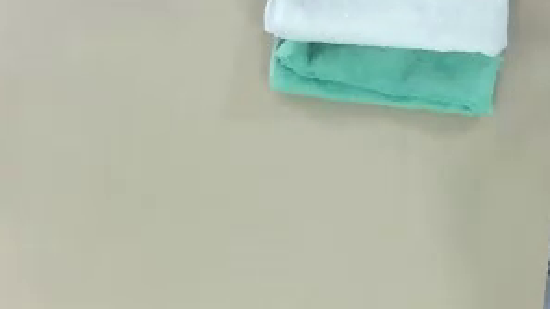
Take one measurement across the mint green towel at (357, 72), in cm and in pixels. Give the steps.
Physical span ≈ 17.0 cm
Edge pixels: (271, 65), (494, 85)
Apparent span = √((494 - 271)² + (85 - 65)²) = 224 px
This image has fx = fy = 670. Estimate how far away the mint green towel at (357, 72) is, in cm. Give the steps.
Distance = focal length × physical span / apparent span = 670 × 17.0 / 224 = 50.8 cm
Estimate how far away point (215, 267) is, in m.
0.525
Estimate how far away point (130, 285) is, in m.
0.529
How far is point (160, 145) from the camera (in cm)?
53.1
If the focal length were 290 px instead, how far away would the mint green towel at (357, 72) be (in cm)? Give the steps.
Distance = focal length × physical span / apparent span = 290 × 17.0 / 224 = 22.0 cm
